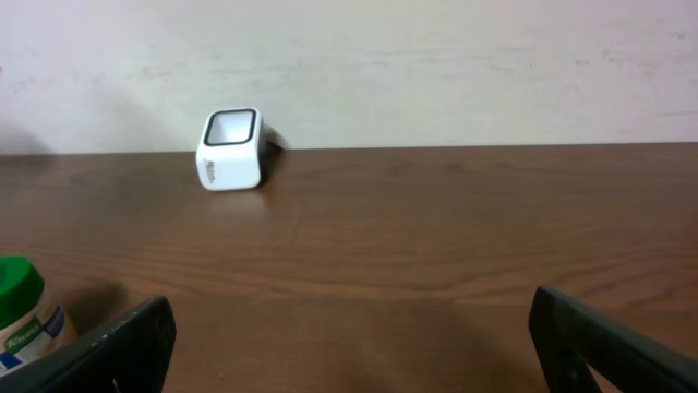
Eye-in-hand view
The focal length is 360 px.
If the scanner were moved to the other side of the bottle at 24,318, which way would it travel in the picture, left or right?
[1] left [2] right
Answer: [1]
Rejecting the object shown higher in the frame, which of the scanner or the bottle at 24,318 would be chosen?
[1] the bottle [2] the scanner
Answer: [1]
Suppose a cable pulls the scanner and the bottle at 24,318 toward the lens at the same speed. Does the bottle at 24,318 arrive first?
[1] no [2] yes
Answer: [2]
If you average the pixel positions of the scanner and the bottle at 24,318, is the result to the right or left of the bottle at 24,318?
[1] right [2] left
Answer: [1]
